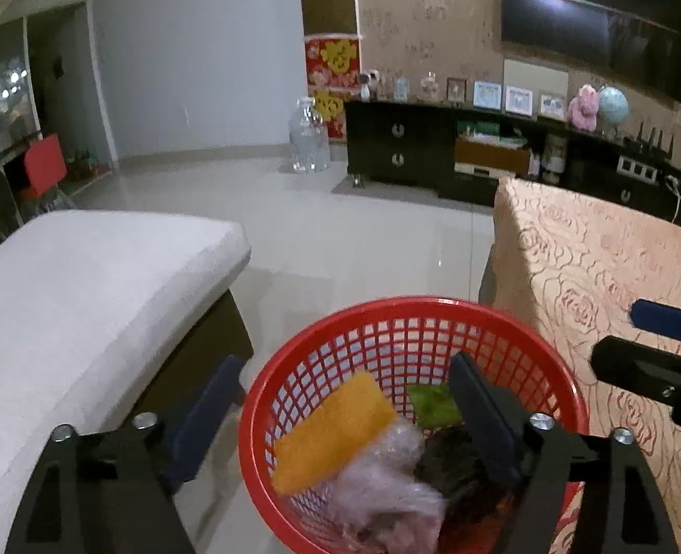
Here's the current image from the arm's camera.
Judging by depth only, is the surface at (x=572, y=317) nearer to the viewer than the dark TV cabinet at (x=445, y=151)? Yes.
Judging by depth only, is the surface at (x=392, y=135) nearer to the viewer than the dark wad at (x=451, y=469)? No.
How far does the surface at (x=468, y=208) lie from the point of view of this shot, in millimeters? 1340 mm.
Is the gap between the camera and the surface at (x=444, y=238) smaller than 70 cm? No.
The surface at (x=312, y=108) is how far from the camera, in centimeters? 165.9 cm.
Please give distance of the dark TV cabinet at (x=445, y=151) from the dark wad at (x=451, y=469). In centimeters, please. 136.8 cm.
